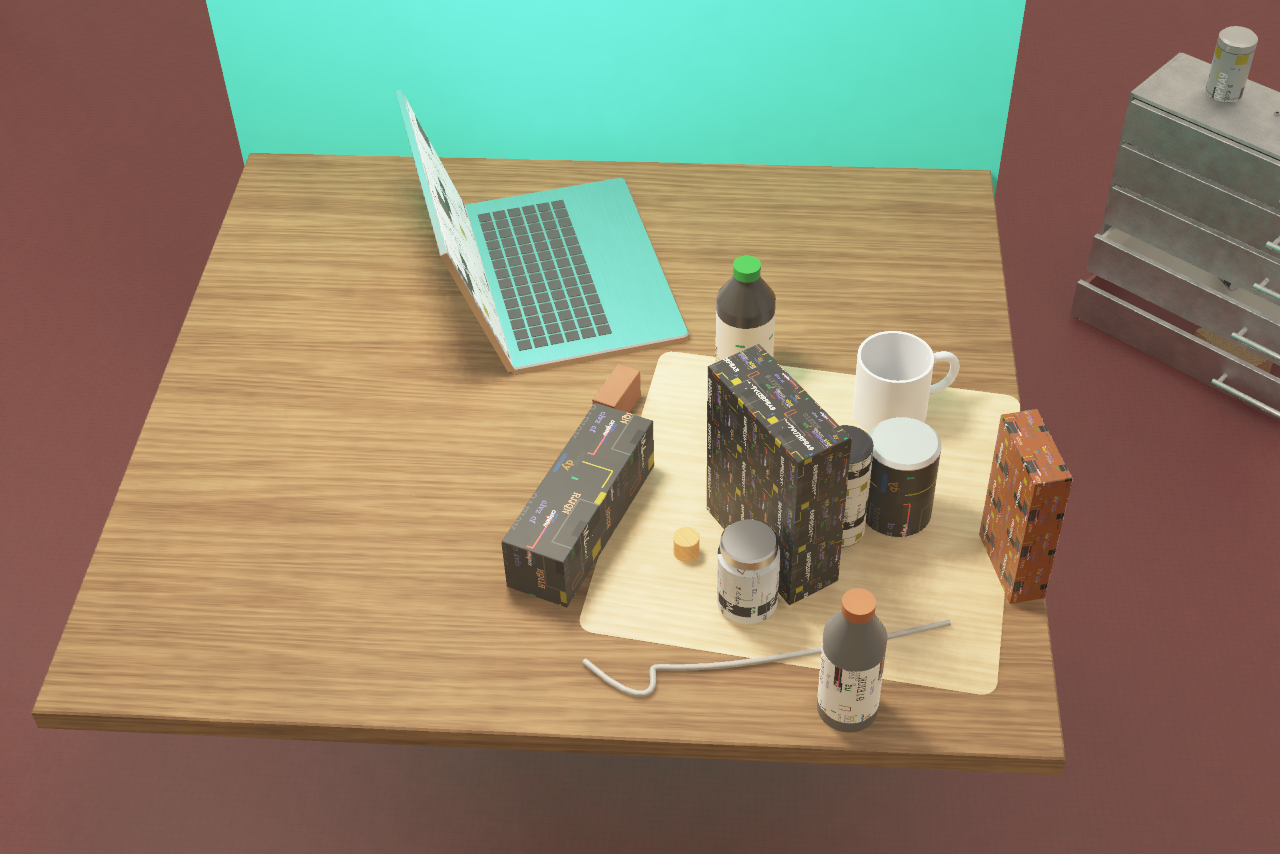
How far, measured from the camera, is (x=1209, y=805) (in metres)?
2.57

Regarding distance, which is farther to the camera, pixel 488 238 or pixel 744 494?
pixel 488 238

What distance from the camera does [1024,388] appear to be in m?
3.22

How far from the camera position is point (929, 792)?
259.6 cm

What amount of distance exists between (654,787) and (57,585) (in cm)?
112.2

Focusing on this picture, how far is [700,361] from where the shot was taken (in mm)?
1939

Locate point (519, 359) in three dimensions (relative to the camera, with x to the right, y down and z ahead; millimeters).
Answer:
(-139, -78, 1933)

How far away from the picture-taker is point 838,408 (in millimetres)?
1880

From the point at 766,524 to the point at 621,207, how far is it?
63.7 cm

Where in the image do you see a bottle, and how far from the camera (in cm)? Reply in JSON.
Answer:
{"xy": [852, 664], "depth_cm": 150.3}

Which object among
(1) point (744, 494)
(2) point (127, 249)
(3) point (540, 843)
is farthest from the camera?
(2) point (127, 249)

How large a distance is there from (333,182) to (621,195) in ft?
1.25

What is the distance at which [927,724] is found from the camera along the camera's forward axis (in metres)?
1.58

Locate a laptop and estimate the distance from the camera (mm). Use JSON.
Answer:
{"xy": [550, 267], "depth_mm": 2046}

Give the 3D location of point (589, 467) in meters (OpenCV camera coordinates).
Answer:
(-0.052, 0.042, 1.727)

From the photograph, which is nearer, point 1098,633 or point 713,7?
point 713,7

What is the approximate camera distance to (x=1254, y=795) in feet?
8.46

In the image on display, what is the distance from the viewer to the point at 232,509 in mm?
1795

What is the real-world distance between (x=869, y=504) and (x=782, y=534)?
0.466 feet
